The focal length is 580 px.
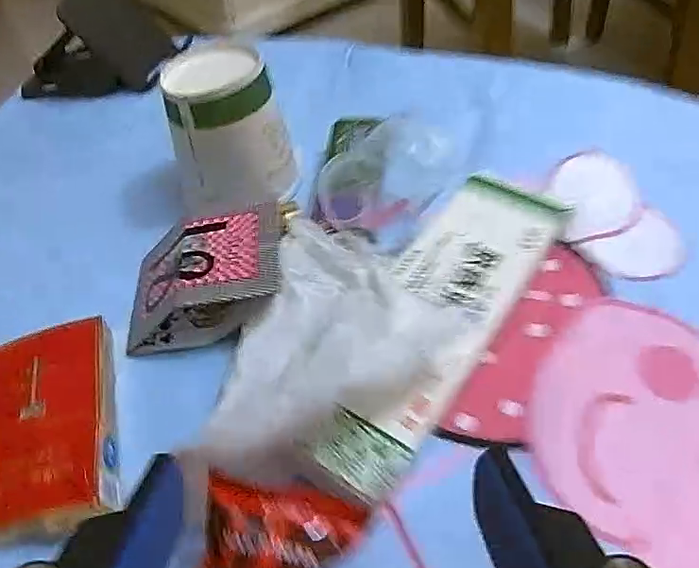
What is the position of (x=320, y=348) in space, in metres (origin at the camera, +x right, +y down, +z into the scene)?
(-0.010, 0.022, 0.199)

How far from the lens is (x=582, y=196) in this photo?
27.1cm

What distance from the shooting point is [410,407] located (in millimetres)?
184

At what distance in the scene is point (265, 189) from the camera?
28.3cm

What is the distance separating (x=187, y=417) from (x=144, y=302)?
62 mm

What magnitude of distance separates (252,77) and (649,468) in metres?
0.234

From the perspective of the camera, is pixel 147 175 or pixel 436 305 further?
pixel 147 175

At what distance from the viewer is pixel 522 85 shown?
13.07 inches

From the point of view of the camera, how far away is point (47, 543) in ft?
0.621

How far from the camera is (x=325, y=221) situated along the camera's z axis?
259mm

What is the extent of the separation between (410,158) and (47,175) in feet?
0.773

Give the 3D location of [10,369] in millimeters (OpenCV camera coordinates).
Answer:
(-152, 37, 227)

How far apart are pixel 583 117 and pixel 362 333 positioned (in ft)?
0.683

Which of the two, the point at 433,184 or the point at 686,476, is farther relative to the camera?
the point at 433,184

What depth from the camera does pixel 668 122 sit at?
1.002ft

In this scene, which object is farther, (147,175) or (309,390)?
(147,175)

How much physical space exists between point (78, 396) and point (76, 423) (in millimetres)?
13

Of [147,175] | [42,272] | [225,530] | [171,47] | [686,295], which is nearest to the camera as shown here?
[225,530]

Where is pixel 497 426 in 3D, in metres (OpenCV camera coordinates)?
(0.054, 0.052, 0.204)

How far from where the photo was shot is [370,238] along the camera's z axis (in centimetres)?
25.8

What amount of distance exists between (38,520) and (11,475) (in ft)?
0.081

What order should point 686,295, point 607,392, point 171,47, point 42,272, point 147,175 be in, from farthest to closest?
1. point 171,47
2. point 147,175
3. point 42,272
4. point 686,295
5. point 607,392

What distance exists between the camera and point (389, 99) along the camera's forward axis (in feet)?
1.109
